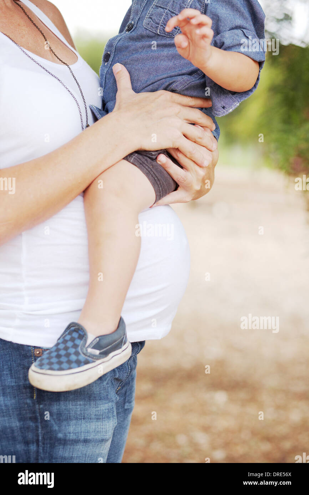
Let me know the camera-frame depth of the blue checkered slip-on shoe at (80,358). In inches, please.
36.2
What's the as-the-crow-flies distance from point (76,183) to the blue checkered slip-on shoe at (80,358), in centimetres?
24.4
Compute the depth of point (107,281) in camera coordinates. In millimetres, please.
949
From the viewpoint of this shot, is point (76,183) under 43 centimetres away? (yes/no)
no
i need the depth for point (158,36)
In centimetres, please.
113.9
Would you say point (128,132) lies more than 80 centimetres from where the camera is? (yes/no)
yes
